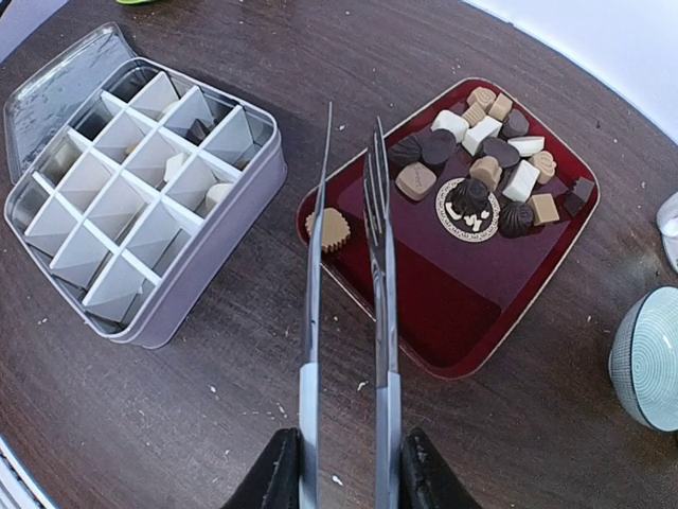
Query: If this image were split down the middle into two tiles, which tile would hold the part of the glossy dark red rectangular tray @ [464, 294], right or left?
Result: Right
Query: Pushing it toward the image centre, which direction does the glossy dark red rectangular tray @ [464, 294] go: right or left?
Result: Left
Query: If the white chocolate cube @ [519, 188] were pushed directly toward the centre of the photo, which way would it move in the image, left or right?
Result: Left
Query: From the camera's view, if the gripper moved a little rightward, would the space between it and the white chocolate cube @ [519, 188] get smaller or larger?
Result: Smaller
